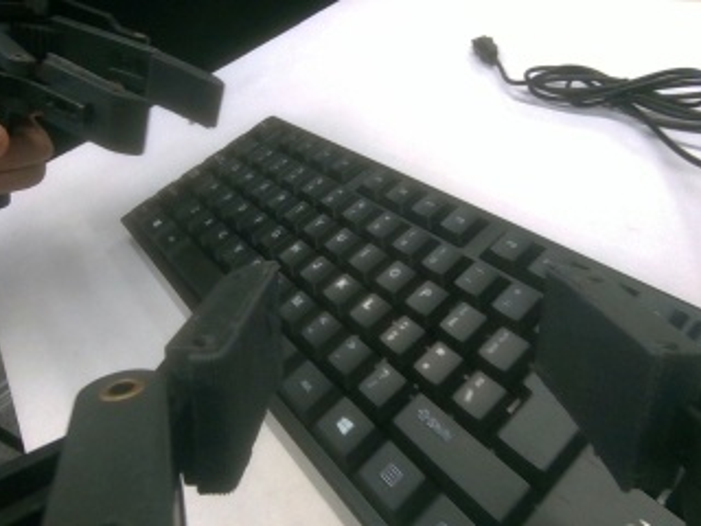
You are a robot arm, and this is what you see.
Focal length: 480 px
Query: What's the depth to the spot at pixel (572,371)?
Result: about 3.3 inches
Query: What's the depth to the spot at pixel (474,147)?
Result: about 11.3 inches
Query: What's the depth to the spot at pixel (314,347)?
Result: about 7.5 inches
Query: What's the depth to the spot at pixel (27,360)?
Result: about 10.4 inches
Query: What's the depth to the spot at pixel (323,338)?
Result: about 7.6 inches
